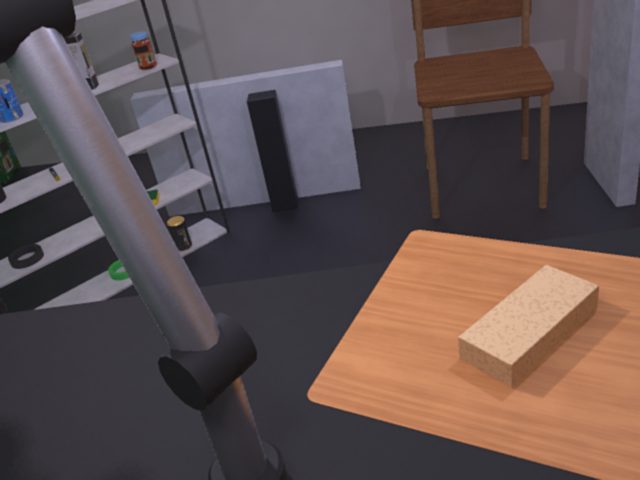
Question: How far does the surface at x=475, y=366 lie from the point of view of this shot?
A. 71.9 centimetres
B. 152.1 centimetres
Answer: A.

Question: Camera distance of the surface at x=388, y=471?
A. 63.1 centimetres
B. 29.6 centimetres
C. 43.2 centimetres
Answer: A.

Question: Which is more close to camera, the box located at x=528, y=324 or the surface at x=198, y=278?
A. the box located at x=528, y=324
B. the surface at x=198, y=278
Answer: A.

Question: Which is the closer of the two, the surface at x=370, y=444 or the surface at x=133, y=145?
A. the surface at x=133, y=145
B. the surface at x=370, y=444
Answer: B.

